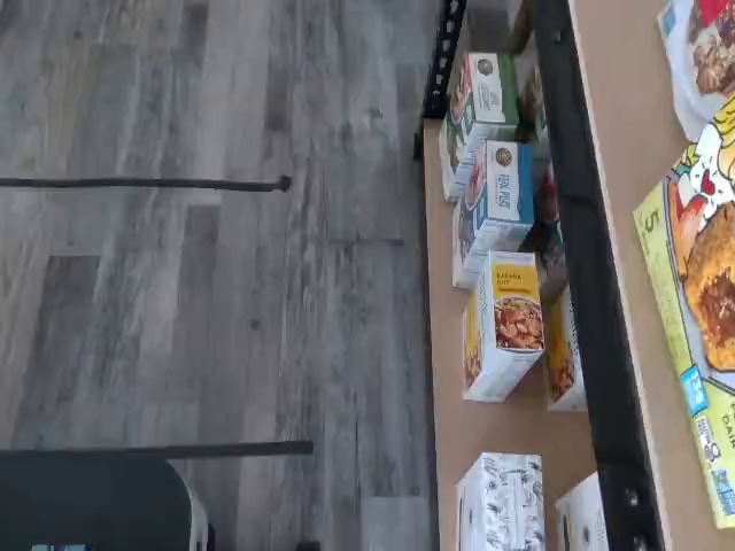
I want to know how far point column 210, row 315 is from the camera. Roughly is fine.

~106 cm.

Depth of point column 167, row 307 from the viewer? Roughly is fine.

~106 cm.

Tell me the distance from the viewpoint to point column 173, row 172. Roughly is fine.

~118 cm.

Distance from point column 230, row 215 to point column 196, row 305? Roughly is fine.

~16 cm.

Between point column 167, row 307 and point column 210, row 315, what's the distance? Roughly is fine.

~7 cm.

